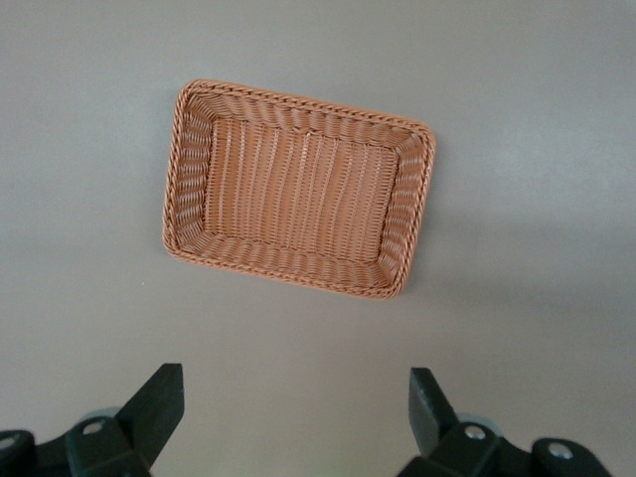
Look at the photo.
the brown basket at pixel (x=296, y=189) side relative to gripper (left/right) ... Left
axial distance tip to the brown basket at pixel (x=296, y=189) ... 42 centimeters
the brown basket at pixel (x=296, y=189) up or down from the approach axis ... Up
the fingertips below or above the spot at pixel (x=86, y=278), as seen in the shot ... Below
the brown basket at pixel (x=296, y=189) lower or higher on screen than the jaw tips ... Higher
